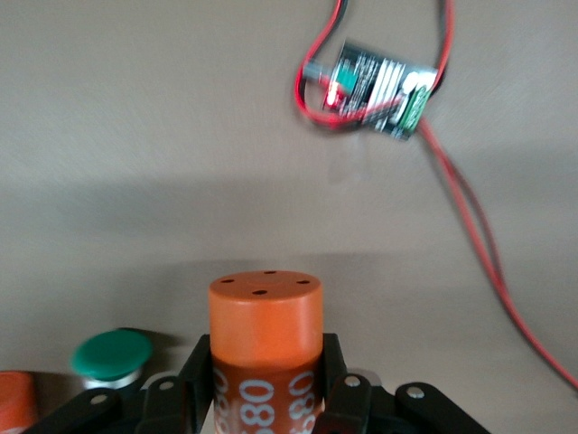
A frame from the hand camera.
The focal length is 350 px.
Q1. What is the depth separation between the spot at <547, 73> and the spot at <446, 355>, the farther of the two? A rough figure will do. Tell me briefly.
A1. Estimated 0.03 metres.

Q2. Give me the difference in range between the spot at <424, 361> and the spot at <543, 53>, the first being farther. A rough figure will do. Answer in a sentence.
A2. The spot at <424, 361> is farther by 0.03 metres.

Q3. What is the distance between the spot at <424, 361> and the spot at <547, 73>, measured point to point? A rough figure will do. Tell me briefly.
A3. Around 0.17 metres.

